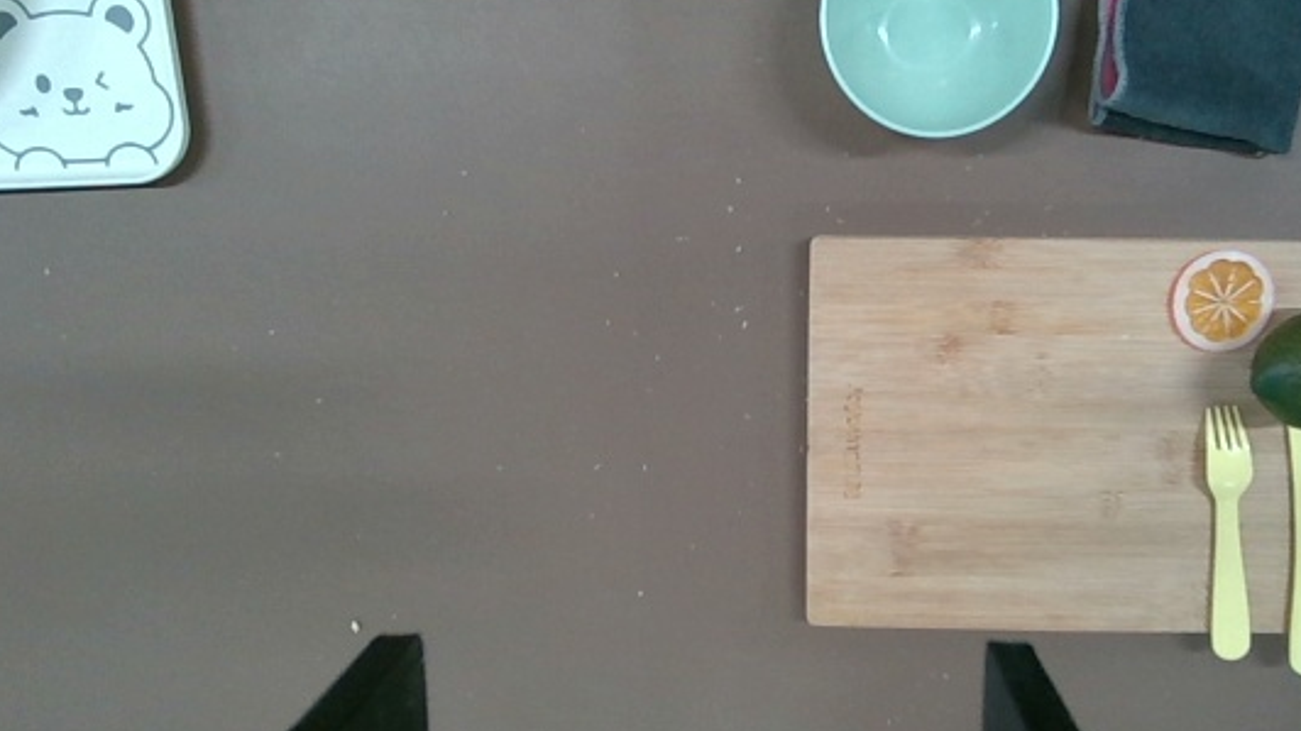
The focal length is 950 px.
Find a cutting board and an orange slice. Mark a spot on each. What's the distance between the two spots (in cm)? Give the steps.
Cutting board: pixel (1006, 387), depth ≈ 54.8 cm
Orange slice: pixel (1223, 292), depth ≈ 52.9 cm
Offset in the image plane ≈ 13.0 cm
Depth offset = 54.8 − 52.9 = 1.9 cm
Straight-line distance = √(offset in the image plane² + depth offset²) = √(13.0² + 1.9²) = 13.1 cm
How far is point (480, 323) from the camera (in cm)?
56.9
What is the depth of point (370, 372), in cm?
57.7
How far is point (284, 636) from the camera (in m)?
0.609
